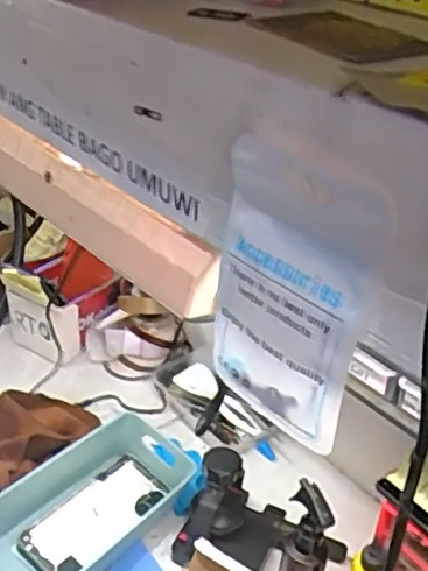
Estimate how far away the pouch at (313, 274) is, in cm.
30.7
